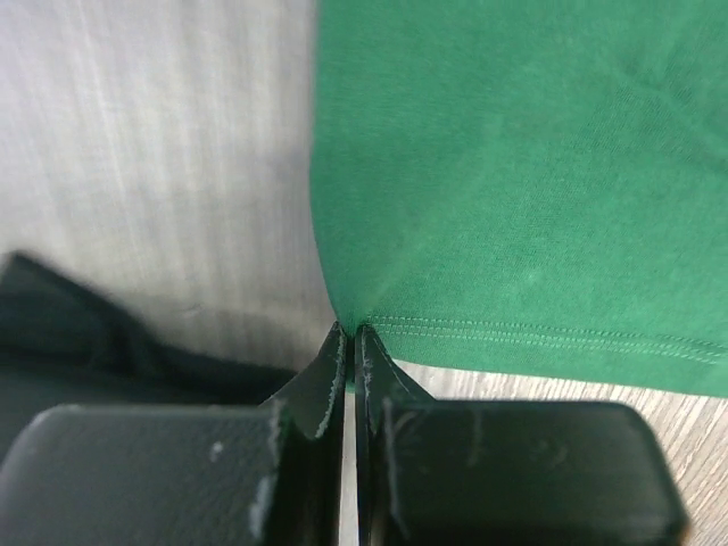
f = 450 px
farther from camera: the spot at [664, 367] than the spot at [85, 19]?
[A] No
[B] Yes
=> [B]
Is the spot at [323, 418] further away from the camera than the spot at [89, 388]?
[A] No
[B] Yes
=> [A]
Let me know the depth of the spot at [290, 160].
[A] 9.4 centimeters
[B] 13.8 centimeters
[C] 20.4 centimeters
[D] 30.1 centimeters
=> [B]
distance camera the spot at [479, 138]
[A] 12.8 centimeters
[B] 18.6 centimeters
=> [A]
